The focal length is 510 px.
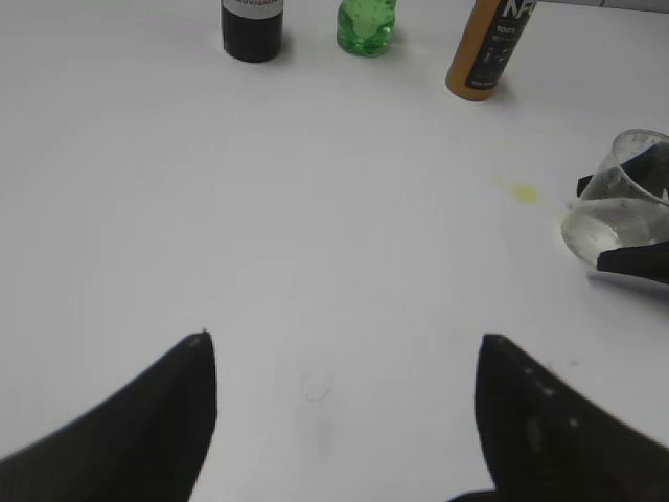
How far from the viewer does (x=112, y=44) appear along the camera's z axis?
0.50 metres

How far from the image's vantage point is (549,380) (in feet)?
0.31

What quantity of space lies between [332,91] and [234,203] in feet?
0.53

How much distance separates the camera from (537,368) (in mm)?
100

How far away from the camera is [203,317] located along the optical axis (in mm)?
340

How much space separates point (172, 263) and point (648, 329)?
1.111 ft

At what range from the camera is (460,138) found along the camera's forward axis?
18.37 inches

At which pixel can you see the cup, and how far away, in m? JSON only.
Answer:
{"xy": [620, 205], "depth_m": 0.357}

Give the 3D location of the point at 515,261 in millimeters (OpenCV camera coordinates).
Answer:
(135, 20, 390)

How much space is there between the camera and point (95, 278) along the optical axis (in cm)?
35.0

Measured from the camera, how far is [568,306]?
37.0cm

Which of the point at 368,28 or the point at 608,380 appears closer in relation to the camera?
the point at 608,380

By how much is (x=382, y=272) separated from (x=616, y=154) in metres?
0.18

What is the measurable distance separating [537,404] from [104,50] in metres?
0.52

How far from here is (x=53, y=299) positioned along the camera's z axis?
338 millimetres

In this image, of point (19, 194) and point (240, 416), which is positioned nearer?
point (240, 416)

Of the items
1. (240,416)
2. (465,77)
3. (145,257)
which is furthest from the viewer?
(465,77)

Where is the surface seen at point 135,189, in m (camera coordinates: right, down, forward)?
(-0.156, -0.036, 0.398)
